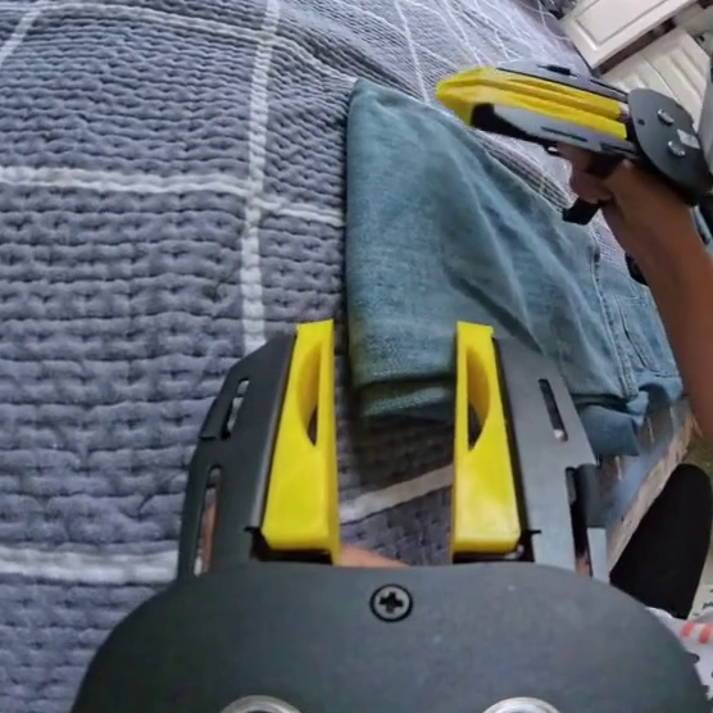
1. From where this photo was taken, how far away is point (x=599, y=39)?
34.1 in
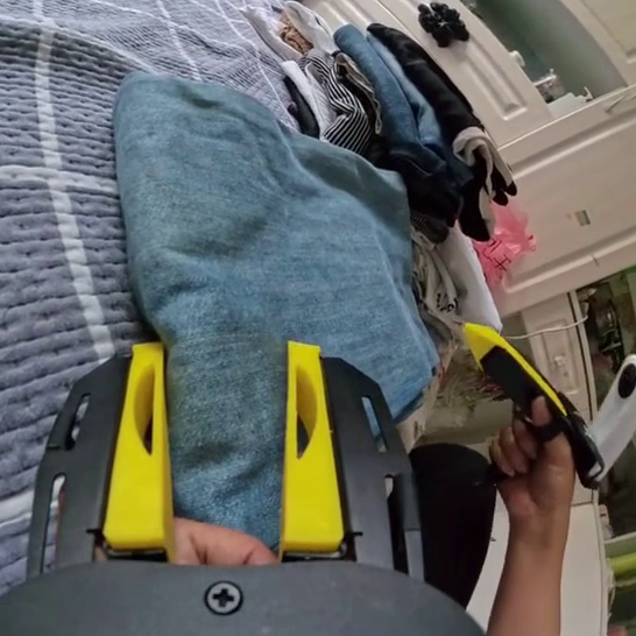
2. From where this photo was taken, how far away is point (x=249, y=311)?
5.9 in
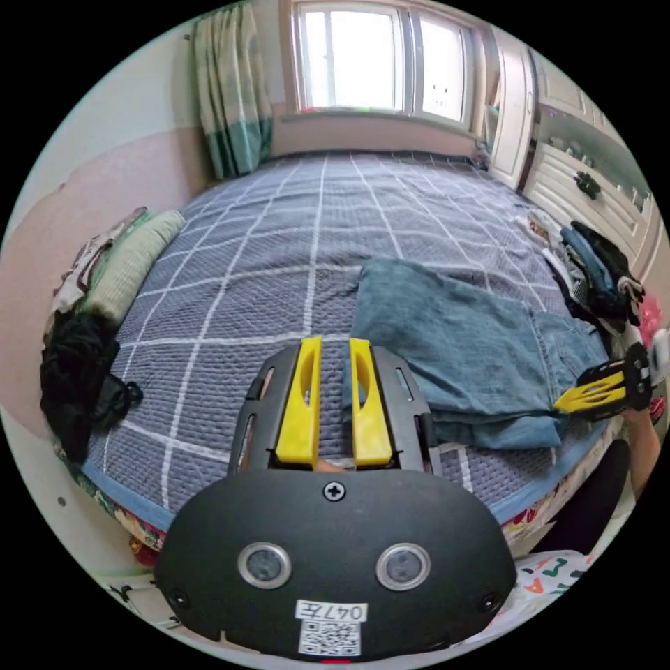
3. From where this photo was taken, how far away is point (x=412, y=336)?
8.8 in
